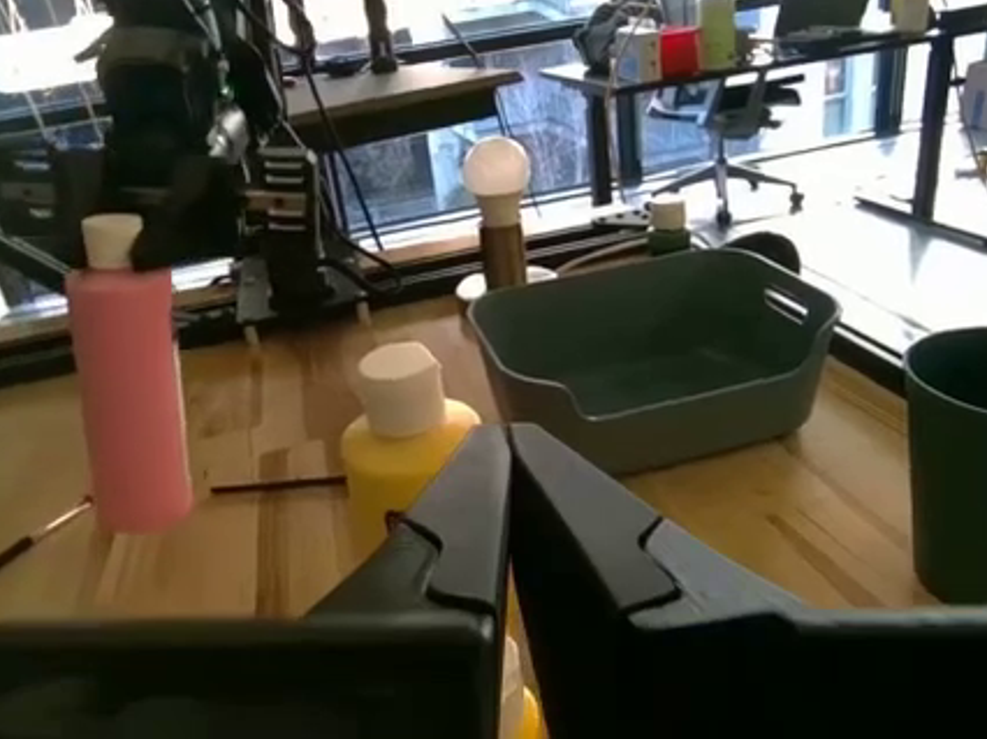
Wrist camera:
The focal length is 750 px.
Input: If the pink bottle at column 119, row 300 were turned to face the yellow bottle at column 401, row 438, would it be facing to the left or right in the photo?
Output: right
Input: If the pink bottle at column 119, row 300 is pushed straight away from the yellow bottle at column 401, row 438, which way does the pink bottle at column 119, row 300 slide in the image, right or left?
Output: left
